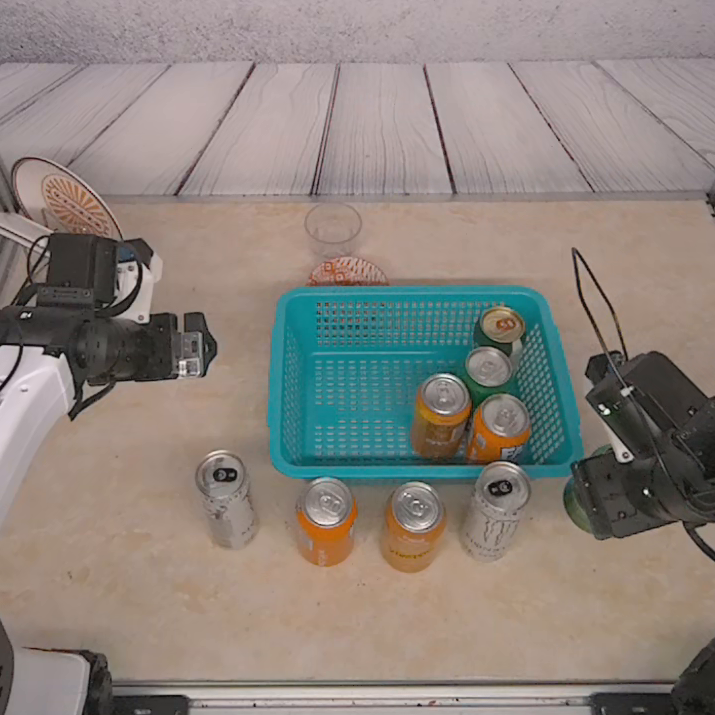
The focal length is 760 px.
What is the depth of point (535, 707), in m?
0.77
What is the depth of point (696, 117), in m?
1.15
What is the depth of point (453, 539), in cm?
87.7
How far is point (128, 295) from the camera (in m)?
0.73
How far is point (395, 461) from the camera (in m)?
0.94
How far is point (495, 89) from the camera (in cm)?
110.6
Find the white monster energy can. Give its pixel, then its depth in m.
(497, 508), 0.757 m
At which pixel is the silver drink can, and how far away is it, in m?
(222, 476), 0.779 m
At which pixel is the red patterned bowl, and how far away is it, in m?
(338, 271), 1.091 m
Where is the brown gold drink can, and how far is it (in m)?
(501, 326), 0.934 m
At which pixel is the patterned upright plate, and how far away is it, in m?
(46, 193), 1.059 m
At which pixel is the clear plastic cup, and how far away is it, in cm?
(332, 228), 115.3 cm
